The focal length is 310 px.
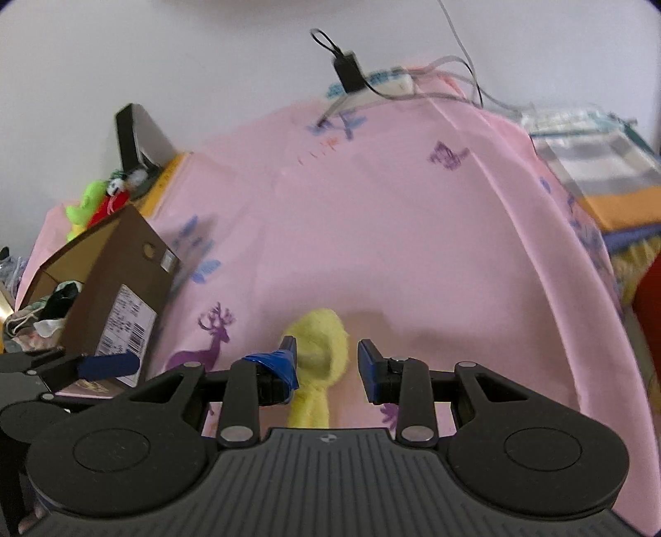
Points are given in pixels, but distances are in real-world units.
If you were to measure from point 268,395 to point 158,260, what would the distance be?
30.3 cm

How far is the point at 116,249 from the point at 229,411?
0.955ft

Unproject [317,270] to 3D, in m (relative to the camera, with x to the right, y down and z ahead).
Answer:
(-0.011, 0.000, 0.278)

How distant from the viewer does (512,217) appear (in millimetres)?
233

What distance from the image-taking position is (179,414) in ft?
0.210

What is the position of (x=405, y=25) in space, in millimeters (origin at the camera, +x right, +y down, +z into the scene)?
(144, -469, 438)

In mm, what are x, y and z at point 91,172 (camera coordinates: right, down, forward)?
(-673, -275, 641)

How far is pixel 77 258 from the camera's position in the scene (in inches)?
14.39

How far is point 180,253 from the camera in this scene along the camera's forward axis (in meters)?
0.387

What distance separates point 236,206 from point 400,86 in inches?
12.79

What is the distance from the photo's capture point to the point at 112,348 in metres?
0.238

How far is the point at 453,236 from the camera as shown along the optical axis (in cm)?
24.8

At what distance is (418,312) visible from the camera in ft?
0.719

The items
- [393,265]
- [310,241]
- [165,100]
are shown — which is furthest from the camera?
[165,100]

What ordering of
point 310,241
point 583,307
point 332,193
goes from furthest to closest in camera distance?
point 332,193, point 310,241, point 583,307

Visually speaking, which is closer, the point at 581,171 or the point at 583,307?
the point at 583,307

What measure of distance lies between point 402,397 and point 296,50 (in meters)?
0.619

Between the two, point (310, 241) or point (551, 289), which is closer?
point (551, 289)

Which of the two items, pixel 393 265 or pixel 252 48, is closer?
pixel 393 265

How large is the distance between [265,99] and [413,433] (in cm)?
65.7

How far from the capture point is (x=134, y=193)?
605 millimetres

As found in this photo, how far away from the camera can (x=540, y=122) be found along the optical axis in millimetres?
461

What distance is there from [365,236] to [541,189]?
185 mm
